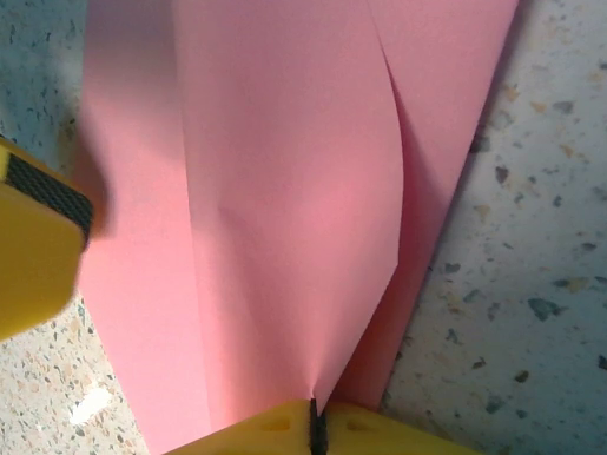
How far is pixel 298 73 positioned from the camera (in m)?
0.082

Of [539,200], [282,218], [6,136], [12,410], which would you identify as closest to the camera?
[539,200]

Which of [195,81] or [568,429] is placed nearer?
[568,429]

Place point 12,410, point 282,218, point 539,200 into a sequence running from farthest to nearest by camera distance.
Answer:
point 12,410
point 282,218
point 539,200

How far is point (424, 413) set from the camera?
8.0 centimetres

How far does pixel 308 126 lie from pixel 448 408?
0.180 ft

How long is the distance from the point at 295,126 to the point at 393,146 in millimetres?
19

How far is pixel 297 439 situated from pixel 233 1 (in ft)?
0.257

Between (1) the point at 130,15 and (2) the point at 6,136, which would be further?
(2) the point at 6,136

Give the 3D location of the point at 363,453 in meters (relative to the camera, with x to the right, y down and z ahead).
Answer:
(0.009, 0.034, 0.068)

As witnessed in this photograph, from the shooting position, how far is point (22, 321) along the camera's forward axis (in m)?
0.068

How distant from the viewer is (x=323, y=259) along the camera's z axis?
84 mm

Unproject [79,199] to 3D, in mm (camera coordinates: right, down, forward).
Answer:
(-55, -7, 114)

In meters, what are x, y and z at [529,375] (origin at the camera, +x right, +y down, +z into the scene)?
(0.036, 0.023, 0.070)

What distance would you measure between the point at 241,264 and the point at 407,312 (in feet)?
0.114

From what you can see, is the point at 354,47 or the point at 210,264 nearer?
the point at 354,47

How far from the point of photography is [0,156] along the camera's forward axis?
4.19 inches

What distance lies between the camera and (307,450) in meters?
0.068

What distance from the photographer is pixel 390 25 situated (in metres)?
0.074

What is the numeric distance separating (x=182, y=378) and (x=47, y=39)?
9.5 cm

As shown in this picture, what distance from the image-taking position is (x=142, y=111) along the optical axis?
4.23 inches

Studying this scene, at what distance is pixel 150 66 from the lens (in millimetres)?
104
